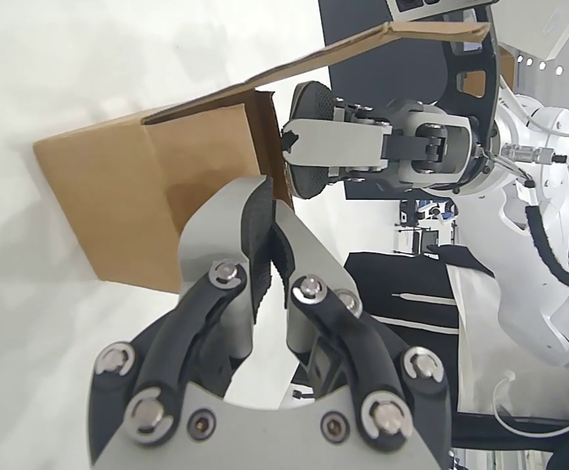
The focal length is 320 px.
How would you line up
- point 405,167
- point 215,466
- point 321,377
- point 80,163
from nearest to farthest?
1. point 215,466
2. point 321,377
3. point 80,163
4. point 405,167

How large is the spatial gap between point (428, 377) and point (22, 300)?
6.48 inches

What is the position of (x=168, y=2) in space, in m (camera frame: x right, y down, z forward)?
(-0.081, -0.162, 0.198)

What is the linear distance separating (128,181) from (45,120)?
64 mm

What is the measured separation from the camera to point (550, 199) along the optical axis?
0.846 feet

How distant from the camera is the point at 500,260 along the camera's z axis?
1.097ft

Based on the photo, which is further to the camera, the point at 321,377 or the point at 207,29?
the point at 207,29

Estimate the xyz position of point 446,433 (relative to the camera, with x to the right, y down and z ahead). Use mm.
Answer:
(33, 41, 68)

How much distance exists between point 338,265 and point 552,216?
0.265 m

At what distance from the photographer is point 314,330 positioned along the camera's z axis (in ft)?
0.283

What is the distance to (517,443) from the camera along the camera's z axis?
0.568 m

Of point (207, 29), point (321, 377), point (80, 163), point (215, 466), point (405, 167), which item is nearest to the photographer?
point (215, 466)

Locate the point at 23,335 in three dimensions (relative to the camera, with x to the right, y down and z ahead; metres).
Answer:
(-0.120, 0.047, 0.138)

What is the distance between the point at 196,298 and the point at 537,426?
0.732 metres

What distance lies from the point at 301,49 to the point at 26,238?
0.383 metres

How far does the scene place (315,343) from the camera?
8.8 cm

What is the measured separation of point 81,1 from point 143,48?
4.2 cm

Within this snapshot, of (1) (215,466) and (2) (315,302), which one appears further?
(2) (315,302)

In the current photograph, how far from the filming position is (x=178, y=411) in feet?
0.205

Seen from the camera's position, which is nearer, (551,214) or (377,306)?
(551,214)

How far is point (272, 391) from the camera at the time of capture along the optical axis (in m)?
0.365

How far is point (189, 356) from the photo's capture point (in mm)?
73

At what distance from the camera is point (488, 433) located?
1.916 feet
